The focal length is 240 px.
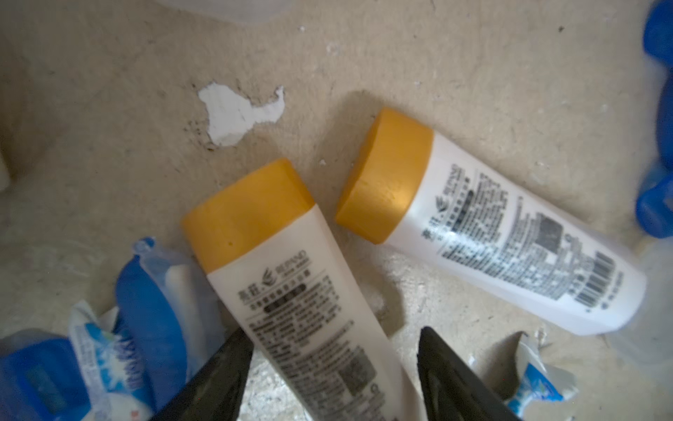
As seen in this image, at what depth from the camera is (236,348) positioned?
0.08m

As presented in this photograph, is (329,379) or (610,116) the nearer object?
(329,379)

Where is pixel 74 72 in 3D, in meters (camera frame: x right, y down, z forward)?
(-0.087, -0.043, 0.079)

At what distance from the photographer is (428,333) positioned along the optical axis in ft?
0.29

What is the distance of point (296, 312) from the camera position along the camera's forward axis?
75 millimetres

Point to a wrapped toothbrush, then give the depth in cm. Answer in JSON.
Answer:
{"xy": [153, 291], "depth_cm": 7.7}

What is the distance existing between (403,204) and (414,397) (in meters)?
0.07

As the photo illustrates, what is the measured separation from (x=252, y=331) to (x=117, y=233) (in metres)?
0.06

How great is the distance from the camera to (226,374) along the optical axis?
0.247 ft

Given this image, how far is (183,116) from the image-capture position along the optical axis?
0.09 meters

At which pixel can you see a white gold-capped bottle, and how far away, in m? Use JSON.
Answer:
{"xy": [291, 269], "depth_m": 0.074}

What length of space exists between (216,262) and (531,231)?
0.10 meters

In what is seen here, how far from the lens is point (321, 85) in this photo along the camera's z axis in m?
0.09

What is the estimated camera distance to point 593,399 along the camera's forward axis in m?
0.13

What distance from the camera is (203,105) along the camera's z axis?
0.279 feet

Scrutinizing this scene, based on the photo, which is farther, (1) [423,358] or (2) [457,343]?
(2) [457,343]

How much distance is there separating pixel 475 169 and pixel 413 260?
1.71 inches

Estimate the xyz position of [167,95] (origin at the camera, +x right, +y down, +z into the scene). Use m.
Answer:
(-0.059, -0.037, 0.083)
